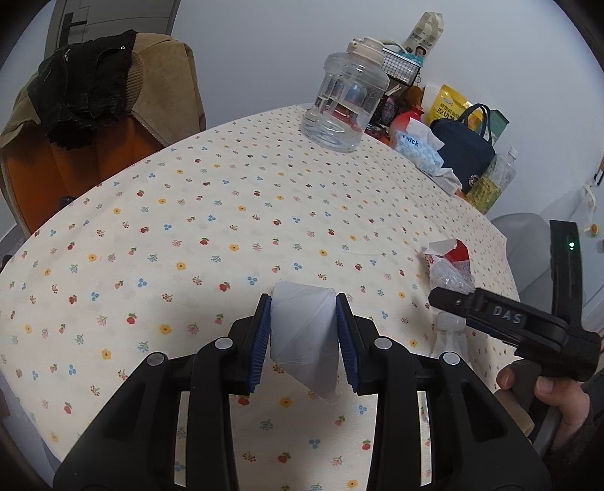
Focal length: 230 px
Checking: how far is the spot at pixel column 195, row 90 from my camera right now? 380 mm
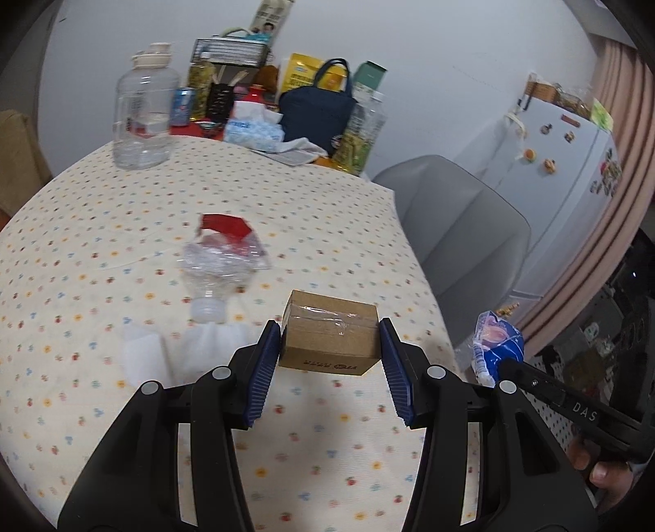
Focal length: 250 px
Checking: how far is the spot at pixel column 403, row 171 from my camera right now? 646 mm
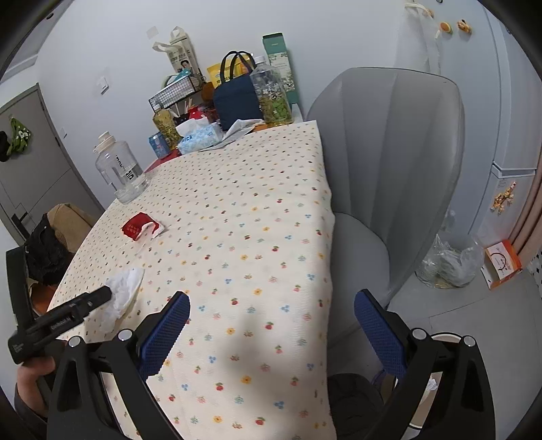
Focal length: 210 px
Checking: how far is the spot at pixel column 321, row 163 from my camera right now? 377 mm
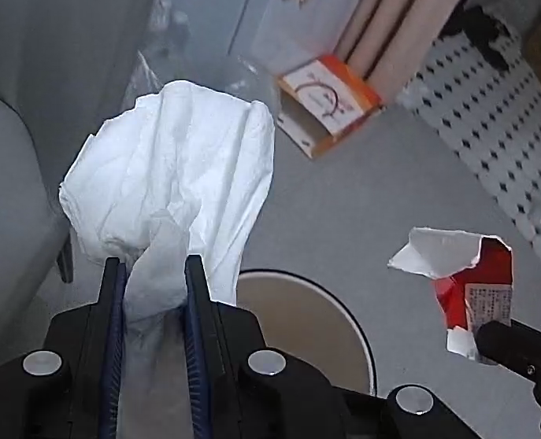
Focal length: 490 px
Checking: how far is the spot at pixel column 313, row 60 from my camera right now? 1278 mm
